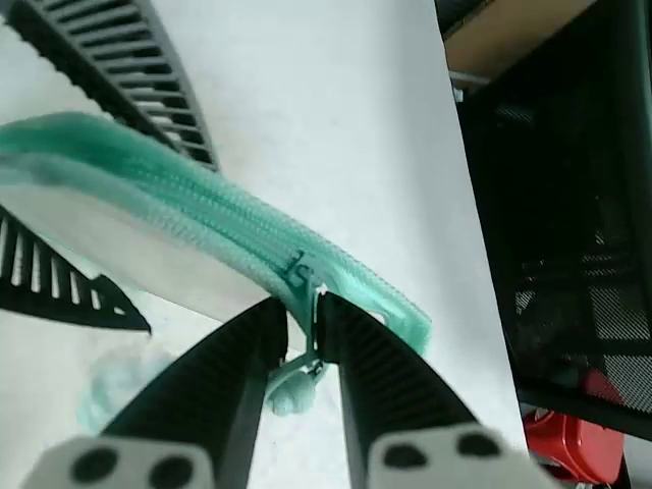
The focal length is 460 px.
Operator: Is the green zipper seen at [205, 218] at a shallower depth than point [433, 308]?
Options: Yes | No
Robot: Yes
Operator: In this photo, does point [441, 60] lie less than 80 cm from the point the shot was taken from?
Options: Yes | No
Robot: Yes
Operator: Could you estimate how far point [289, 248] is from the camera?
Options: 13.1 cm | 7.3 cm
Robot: 13.1 cm
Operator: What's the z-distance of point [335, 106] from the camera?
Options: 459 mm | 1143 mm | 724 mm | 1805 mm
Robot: 459 mm
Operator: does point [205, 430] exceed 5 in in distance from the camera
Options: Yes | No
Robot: No
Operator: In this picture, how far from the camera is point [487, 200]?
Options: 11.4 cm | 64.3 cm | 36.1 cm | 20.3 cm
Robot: 64.3 cm
